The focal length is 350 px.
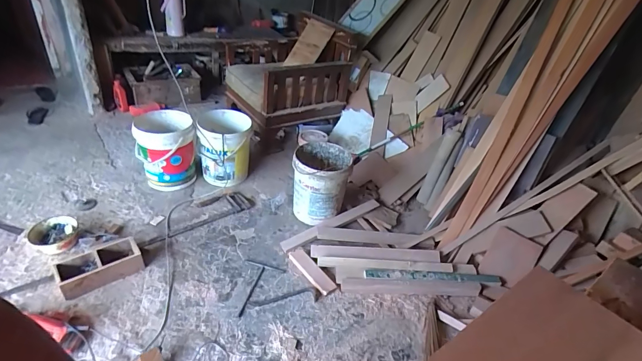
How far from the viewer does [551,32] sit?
1851mm

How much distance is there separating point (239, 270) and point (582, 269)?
1598 millimetres

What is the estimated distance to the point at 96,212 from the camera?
1752 mm

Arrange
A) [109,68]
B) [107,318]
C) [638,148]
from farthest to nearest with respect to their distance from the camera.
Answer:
[109,68] → [638,148] → [107,318]

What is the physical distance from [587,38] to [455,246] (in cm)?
124.6

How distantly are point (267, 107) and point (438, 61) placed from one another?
1347 mm

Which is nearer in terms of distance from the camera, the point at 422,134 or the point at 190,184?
the point at 190,184

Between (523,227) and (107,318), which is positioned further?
(523,227)

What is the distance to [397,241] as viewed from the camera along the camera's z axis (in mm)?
1827

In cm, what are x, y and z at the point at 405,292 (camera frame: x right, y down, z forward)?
(38.4, 50.7, 159.0)

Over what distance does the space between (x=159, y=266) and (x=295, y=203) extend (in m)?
0.72

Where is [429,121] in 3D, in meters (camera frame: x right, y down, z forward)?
(0.724, -0.397, 2.350)

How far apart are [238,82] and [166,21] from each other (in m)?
0.81

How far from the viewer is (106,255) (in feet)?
4.83

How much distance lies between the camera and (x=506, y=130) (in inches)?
73.61

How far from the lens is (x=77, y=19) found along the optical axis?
2045 millimetres

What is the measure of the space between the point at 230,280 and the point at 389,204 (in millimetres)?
1045

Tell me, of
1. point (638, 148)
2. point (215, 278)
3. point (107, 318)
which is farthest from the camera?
point (638, 148)

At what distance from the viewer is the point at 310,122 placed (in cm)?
250.7

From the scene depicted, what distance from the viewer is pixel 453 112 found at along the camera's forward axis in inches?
89.23

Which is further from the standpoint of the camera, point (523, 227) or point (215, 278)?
point (523, 227)

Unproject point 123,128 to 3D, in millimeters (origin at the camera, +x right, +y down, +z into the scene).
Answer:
(-1330, -349, 2360)

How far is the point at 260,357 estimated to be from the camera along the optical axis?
1.29 m
